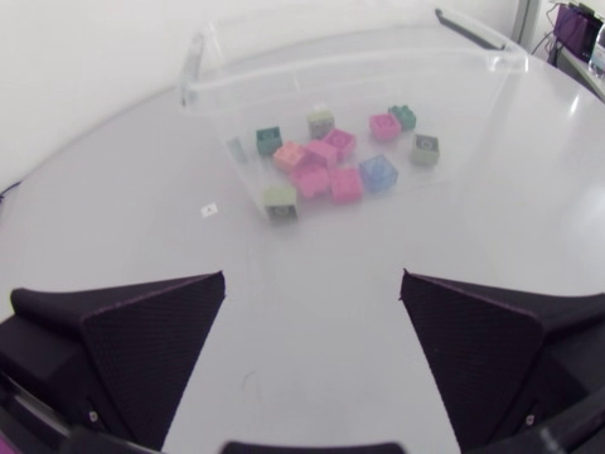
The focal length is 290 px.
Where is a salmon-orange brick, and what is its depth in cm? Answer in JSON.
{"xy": [289, 157], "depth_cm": 21.4}
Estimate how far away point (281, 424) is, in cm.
17.7
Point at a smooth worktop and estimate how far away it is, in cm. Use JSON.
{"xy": [488, 215], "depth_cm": 28.0}
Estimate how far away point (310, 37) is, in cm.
59.5
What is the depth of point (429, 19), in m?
0.266
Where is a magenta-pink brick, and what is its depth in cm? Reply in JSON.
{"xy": [383, 126], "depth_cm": 20.3}
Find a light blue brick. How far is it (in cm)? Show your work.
Position in the image: (377, 174)
Edge pixels: (362, 179), (395, 168)
Apparent span = √((395 − 362)² + (179 − 168)²) = 35 px
Physical span ≈ 3.4 cm
Depth = focal length × physical span ÷ apparent span = 290 × 3.4 ÷ 35 = 28.2 cm
